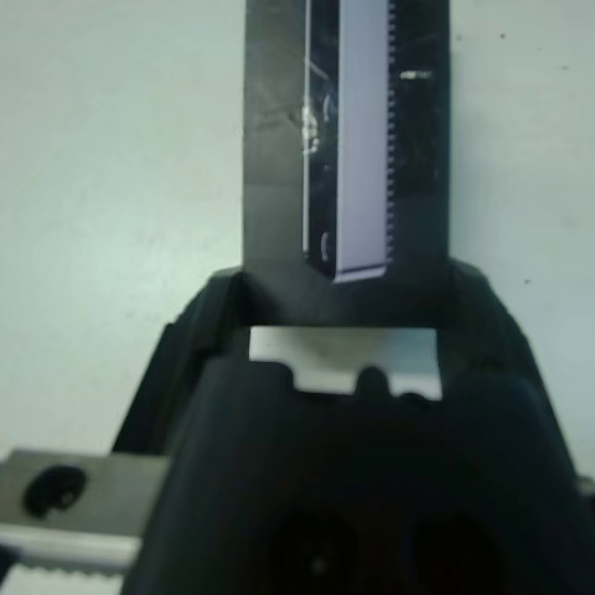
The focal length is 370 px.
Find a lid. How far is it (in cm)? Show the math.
Pixel: (345, 135)
Opposite edges: (244, 163), (448, 163)
Span in pixels = 448 - 244 = 204 px
Actual span ≈ 5.4 cm
Depth = focal length × actual span / span in pixels = 370 × 5.4 / 204 = 9.8 cm
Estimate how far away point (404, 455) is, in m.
0.047
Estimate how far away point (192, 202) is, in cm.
14.2
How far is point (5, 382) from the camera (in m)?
0.125
